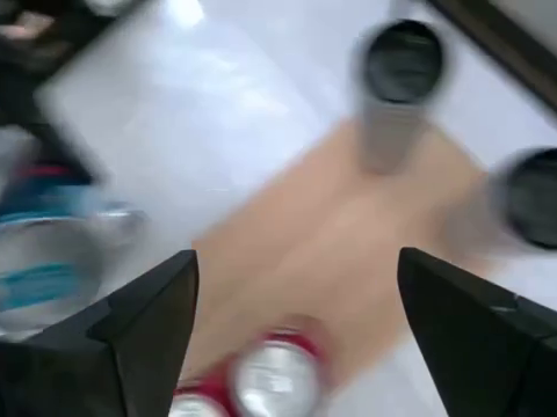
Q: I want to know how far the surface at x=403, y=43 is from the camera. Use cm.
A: ~22.9 centimetres
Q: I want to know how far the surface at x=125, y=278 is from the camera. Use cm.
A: ~45.2 centimetres
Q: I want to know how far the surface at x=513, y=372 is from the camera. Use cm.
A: ~6.7 centimetres
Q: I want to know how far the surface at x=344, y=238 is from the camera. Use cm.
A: ~36.6 centimetres
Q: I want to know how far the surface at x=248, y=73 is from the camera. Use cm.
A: ~47.1 centimetres
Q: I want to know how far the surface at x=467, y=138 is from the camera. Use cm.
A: ~40.4 centimetres
